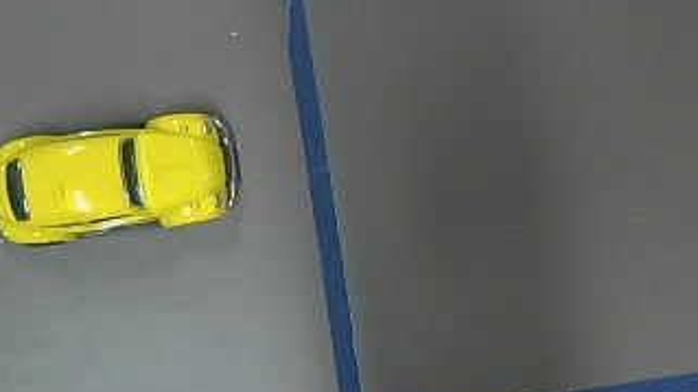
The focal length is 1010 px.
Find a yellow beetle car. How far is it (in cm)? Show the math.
Pixel: (169, 171)
Opposite edges: (100, 129), (115, 229)
Size in the image = sqrt((115 - 100)^2 + (229 - 129)^2) = 101 px
True size: about 4.3 cm
Distance from the camera = focal length * true size / size in the image = 1010 * 4.3 / 101 = 43.0 cm
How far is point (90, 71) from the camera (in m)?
0.46
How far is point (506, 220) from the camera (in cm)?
45.8
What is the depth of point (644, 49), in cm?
44.6
